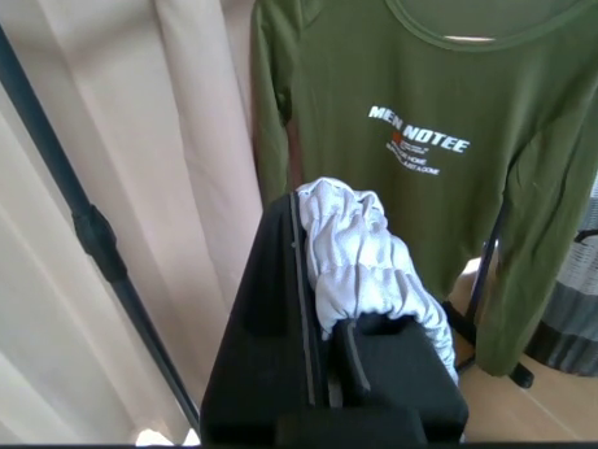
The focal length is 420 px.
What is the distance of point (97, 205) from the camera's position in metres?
0.652

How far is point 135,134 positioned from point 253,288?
24.07 inches

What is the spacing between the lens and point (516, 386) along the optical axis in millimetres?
1125

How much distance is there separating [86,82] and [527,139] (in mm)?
595

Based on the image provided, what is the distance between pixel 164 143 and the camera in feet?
2.128

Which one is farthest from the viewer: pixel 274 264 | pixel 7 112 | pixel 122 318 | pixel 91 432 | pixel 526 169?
pixel 91 432

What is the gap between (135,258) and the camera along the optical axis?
2.531 ft

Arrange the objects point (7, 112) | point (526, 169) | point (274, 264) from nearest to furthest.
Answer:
point (274, 264) < point (7, 112) < point (526, 169)

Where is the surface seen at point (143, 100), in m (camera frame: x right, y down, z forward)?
(-0.221, -0.177, 0.594)

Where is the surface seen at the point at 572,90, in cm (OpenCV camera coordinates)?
(32.5, -16.0, 51.9)

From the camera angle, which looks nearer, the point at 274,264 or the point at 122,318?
the point at 274,264

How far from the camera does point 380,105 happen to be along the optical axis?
606 mm

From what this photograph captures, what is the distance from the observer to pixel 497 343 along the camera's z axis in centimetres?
86.4

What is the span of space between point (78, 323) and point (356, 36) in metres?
0.686

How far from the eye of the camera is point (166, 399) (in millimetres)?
1013

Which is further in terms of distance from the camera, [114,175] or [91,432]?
[91,432]

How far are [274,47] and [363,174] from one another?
0.787ft

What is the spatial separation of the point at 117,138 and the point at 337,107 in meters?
0.332

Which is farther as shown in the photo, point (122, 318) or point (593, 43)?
point (122, 318)

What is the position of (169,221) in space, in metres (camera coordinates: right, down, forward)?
(-0.235, -0.006, 0.763)

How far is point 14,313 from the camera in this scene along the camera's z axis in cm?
65.9

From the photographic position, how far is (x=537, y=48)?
1.639 ft

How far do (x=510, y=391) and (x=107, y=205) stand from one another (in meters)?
1.070
